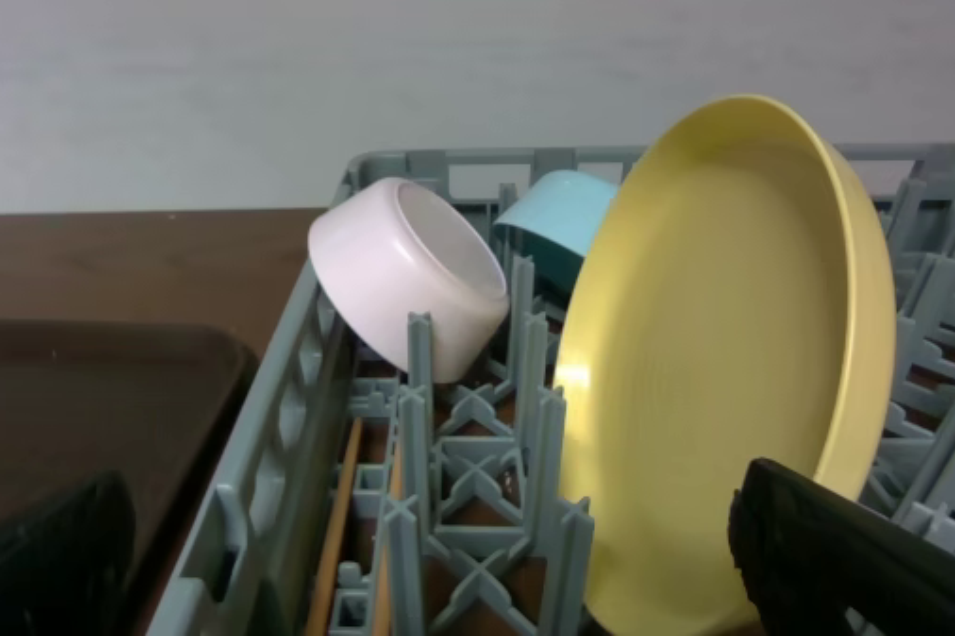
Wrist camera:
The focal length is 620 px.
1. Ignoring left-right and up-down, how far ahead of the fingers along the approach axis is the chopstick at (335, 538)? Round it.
approx. 12 centimetres
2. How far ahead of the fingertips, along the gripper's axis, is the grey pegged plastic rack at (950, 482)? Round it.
approx. 12 centimetres
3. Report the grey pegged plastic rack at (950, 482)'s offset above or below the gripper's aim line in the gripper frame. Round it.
down 10 centimetres
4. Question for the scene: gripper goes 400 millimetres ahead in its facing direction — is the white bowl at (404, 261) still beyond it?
no
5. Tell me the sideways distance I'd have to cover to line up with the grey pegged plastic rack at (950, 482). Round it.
right 21 centimetres
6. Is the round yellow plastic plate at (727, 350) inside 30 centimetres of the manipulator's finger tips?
yes
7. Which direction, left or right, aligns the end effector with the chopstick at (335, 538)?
left
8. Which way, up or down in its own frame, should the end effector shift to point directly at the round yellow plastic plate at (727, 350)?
down
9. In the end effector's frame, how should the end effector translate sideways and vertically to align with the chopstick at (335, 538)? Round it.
left 4 centimetres; down 13 centimetres
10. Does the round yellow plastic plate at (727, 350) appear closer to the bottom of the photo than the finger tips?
no
